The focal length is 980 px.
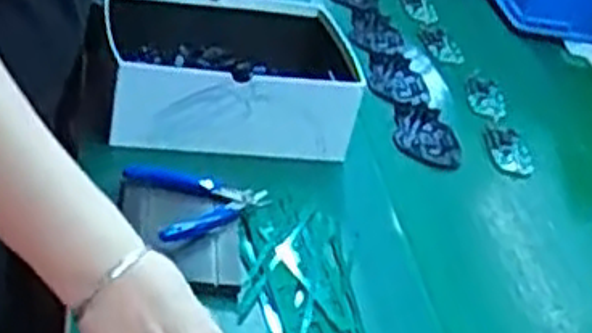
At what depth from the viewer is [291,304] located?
0.79 m

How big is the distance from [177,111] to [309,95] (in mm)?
131

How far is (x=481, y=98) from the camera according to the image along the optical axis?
1.21 metres

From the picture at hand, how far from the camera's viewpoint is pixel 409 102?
1.17 meters

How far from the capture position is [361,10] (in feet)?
4.56

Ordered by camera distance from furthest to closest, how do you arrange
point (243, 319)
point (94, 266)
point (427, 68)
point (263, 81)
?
point (427, 68) → point (263, 81) → point (243, 319) → point (94, 266)

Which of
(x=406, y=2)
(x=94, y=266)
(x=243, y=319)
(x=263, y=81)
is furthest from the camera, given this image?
(x=406, y=2)

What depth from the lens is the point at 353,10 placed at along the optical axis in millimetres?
1380

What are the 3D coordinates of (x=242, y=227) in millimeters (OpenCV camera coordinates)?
(-46, 52, 842)

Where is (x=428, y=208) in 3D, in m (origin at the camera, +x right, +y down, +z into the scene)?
(0.130, 0.041, 0.981)

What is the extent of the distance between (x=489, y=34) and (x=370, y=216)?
0.67 meters

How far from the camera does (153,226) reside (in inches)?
31.53

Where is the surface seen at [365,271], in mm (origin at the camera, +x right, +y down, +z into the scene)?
(60, 90, 851)

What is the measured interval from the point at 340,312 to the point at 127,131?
278 millimetres

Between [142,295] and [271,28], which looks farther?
[271,28]

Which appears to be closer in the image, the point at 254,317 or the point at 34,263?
the point at 34,263

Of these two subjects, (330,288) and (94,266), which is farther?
(330,288)

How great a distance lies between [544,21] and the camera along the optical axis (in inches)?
57.03

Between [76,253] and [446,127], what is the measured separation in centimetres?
66.2

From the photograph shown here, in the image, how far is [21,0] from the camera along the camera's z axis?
29.59 inches

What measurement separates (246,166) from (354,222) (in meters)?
0.12

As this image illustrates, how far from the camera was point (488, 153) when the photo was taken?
1.10 metres

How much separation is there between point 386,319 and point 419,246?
5.10 inches
